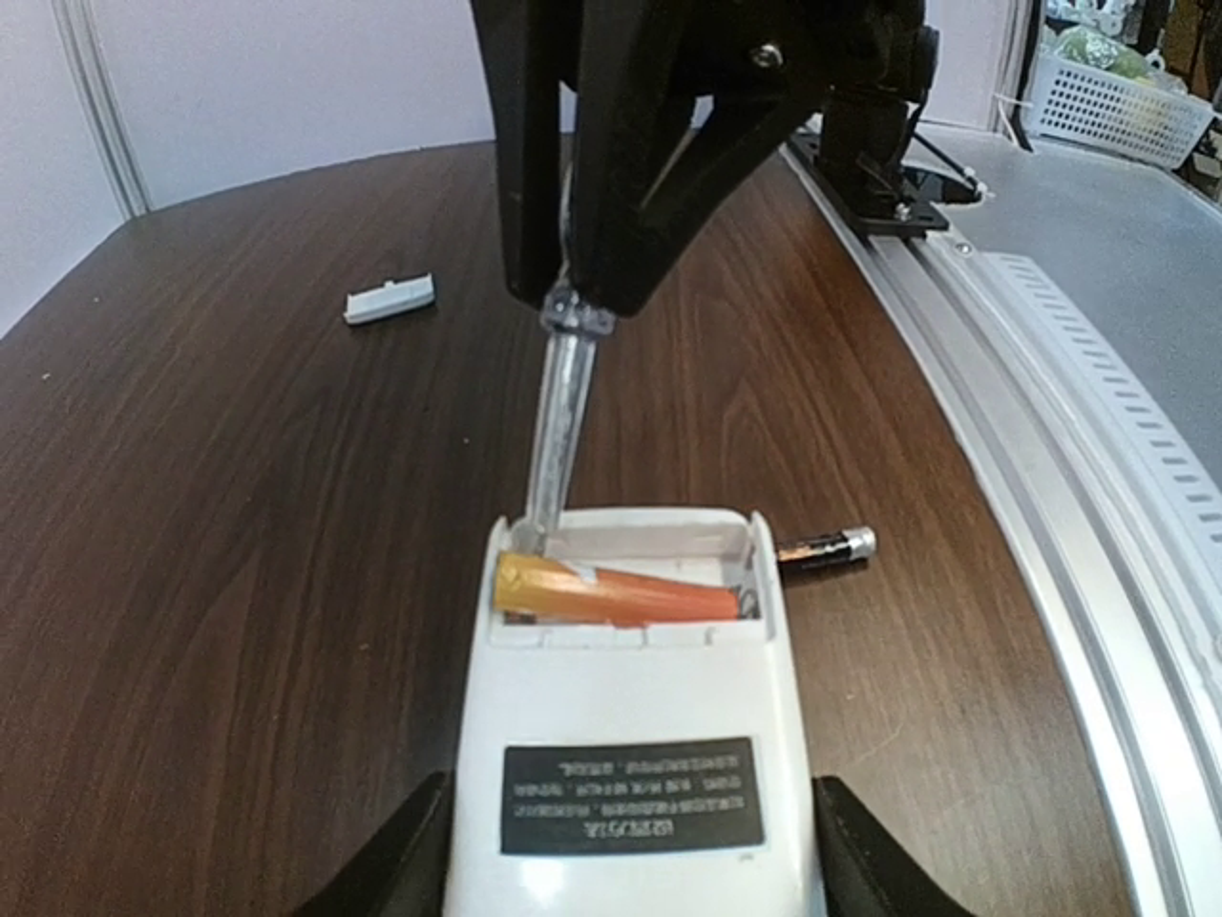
Q: Who is nearer to the camera, the orange-toned battery at (x=541, y=587) or the black label at (x=676, y=793)?
A: the black label
Q: Roughly how long would you say the orange-toned battery at (x=541, y=587) is?
A: 42 millimeters
